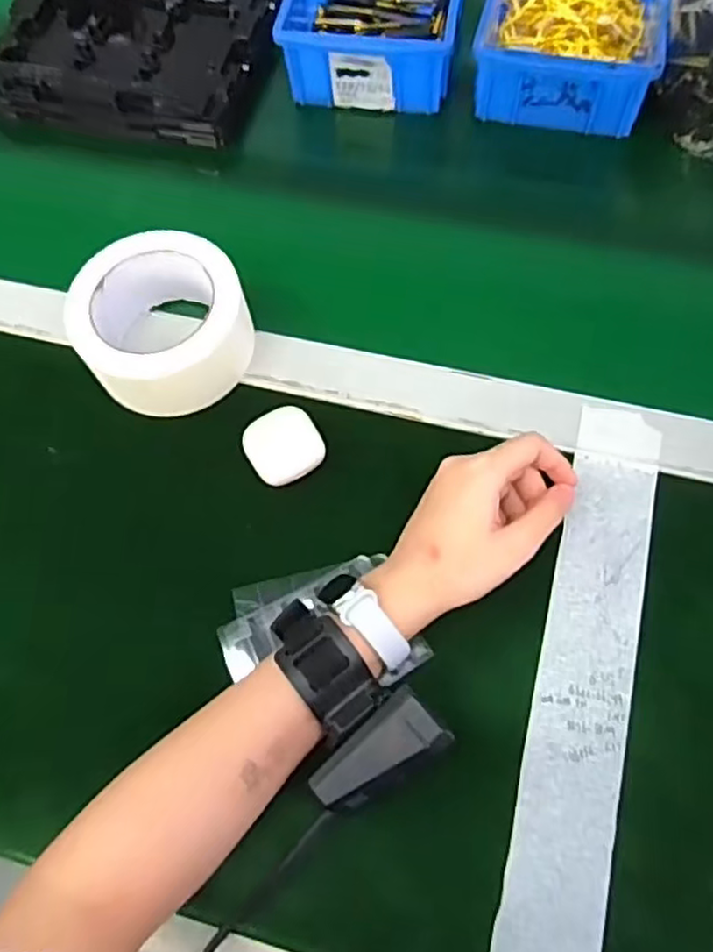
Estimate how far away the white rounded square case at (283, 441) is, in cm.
43.9
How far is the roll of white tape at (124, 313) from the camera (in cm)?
45.5
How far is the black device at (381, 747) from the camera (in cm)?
33.7
